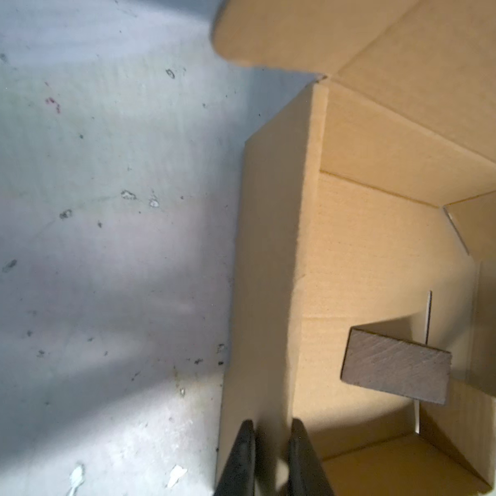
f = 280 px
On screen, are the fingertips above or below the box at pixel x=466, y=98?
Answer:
The fingertips appear below the box at pixel x=466, y=98 in the camera image.
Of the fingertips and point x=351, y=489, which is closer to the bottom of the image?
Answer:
Point x=351, y=489 is closer to the bottom edge than the fingertips.
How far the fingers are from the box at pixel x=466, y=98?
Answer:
Approximately 4.3 in.
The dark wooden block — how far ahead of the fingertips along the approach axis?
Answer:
The dark wooden block is 2.4 in ahead.
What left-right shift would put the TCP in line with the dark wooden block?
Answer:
About 2.8 in to the right, I think.
